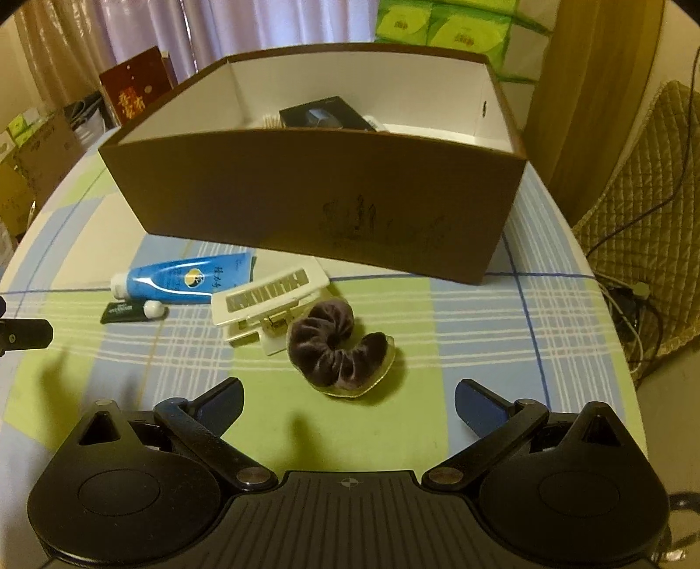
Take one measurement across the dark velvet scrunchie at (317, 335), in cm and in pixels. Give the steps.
Real size ≈ 5.5 cm
Edges: (300, 319), (371, 378)
Size in the image = √((371 − 300)² + (378 − 319)²) = 92 px
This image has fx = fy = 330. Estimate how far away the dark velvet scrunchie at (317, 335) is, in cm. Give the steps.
Distance from the camera = focal length × real size / size in the image = 330 × 5.5 / 92 = 19.7 cm
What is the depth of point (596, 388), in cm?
18.8
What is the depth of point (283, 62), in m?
0.33
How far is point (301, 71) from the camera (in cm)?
34.1
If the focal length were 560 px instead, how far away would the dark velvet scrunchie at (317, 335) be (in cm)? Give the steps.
Distance from the camera = focal length × real size / size in the image = 560 × 5.5 / 92 = 33.5 cm
